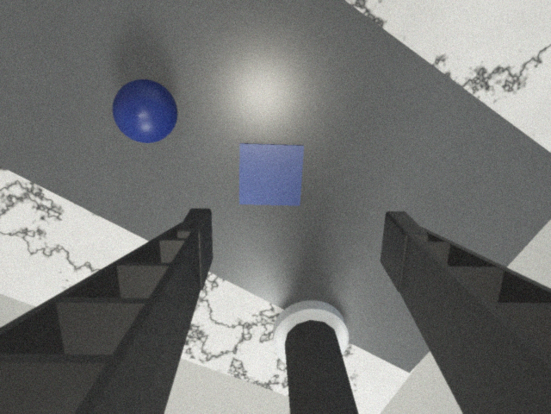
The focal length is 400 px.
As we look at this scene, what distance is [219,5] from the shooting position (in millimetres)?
356

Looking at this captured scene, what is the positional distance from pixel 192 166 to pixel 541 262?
4.632 feet

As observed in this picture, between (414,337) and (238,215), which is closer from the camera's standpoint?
(238,215)

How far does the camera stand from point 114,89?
0.378m

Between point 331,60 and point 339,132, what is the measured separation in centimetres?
6.9

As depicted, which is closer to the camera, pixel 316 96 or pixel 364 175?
pixel 316 96

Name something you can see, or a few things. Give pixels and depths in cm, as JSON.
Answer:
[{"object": "tile", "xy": [270, 174], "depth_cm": 41.1}, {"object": "ball", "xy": [145, 110], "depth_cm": 33.2}]

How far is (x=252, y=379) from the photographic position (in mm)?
511

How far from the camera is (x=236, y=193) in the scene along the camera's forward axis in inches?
16.52

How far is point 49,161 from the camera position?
0.400 metres

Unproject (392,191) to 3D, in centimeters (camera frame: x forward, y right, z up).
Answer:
(42.6, 12.5, 1.6)

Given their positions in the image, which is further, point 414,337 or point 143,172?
point 414,337

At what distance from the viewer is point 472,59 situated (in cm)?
38.1

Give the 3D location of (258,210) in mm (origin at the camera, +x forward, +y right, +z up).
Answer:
(428, -18, -4)

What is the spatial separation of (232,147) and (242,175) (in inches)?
1.21

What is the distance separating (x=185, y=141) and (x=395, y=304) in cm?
30.8

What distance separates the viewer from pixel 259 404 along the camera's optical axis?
155.1 centimetres

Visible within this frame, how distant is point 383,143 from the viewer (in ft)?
1.334
